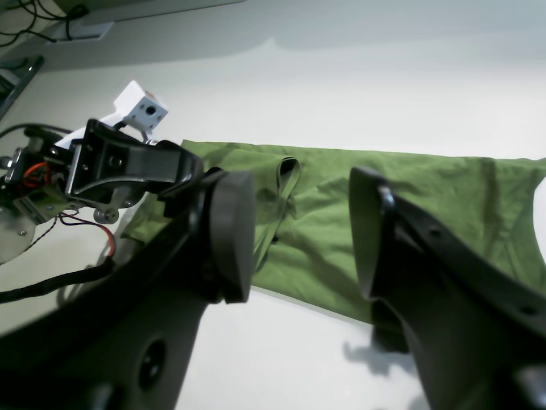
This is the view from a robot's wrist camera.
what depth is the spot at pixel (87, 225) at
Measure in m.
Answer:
About 0.465 m.
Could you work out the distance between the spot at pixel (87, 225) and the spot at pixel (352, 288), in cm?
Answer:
About 38.0 cm.
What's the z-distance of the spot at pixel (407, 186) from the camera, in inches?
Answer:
About 13.5 in.
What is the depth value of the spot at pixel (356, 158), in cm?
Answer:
About 37.7 cm.
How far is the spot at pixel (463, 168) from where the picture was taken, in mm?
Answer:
About 325 mm.
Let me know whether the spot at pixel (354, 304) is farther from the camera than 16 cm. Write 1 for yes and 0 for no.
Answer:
1
